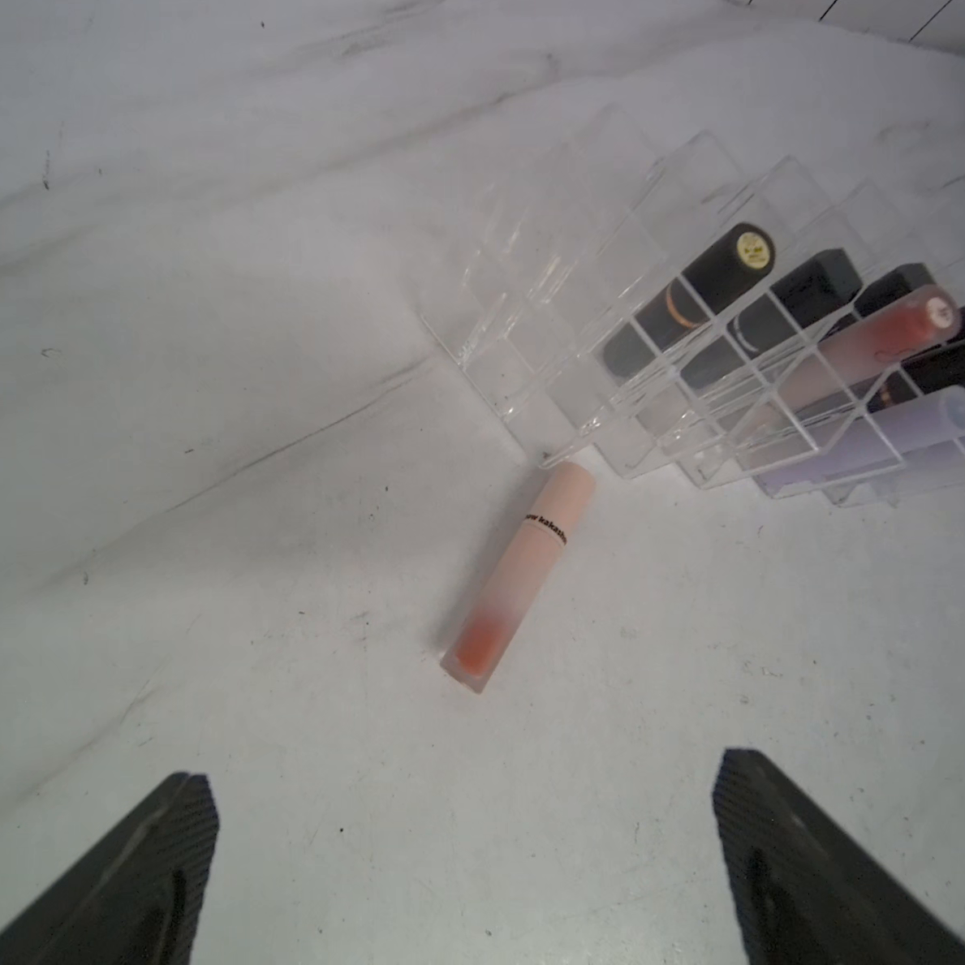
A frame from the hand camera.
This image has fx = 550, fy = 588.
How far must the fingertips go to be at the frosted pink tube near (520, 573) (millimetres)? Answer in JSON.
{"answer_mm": 120}
